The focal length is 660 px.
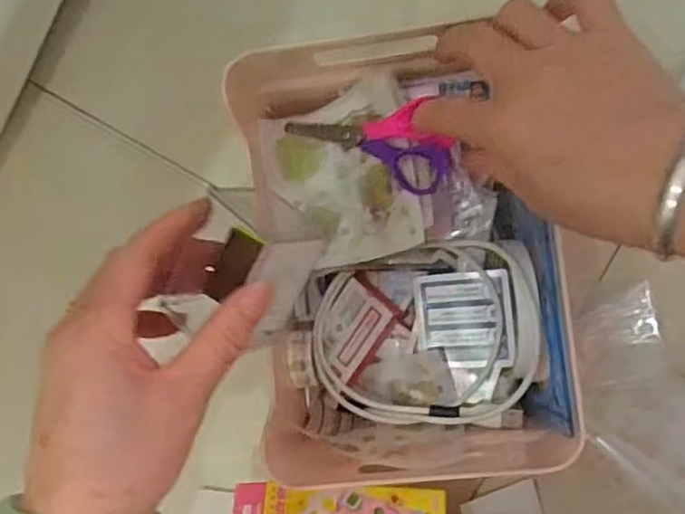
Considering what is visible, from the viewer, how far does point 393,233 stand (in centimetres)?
38.0

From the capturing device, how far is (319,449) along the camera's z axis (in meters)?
0.368

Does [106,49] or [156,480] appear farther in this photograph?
[106,49]

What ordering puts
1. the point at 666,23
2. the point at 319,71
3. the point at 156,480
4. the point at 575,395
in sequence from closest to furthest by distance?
the point at 156,480 → the point at 575,395 → the point at 319,71 → the point at 666,23

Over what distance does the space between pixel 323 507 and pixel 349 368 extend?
0.083 m

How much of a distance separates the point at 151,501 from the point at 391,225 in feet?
0.656

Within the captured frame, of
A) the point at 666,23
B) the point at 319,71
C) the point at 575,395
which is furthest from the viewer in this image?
the point at 666,23

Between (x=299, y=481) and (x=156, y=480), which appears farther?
(x=299, y=481)

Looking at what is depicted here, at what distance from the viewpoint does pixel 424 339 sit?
40.5 cm

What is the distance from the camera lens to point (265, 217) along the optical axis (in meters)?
0.393

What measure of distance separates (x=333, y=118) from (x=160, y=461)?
23.9cm

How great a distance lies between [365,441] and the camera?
0.391 metres

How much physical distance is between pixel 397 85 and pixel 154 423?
22.8 centimetres

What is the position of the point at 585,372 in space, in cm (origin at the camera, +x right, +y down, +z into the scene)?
(15.4, 7.3, 41.6)

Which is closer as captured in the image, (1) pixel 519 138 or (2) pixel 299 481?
(1) pixel 519 138

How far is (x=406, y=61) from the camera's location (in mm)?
368

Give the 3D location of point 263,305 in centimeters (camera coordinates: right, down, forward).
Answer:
(-3.4, 2.1, 28.1)

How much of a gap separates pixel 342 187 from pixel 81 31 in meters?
0.233

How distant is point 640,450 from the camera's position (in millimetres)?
395

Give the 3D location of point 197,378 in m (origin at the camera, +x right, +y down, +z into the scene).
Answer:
(-0.058, 0.049, 0.262)

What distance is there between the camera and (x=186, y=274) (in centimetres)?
33.2

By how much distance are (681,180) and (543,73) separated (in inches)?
2.82

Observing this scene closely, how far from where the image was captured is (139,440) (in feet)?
0.815
